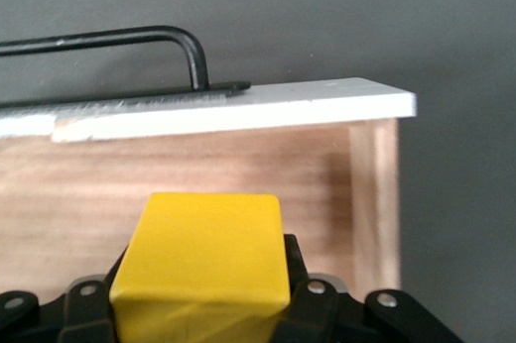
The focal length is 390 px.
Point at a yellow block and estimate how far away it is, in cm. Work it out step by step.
Position in the image: (200, 291)
Edge pixels: (115, 277), (287, 277)
Apparent size = 287 - 115 = 172 px
Actual size ≈ 5.1 cm
Distance = focal length * actual size / apparent size = 390 * 5.1 / 172 = 11.6 cm
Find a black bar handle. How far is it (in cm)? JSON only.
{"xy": [185, 39], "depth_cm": 18.1}
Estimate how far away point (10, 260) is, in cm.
24.6
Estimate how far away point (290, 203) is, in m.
0.23
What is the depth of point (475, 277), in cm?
35.8
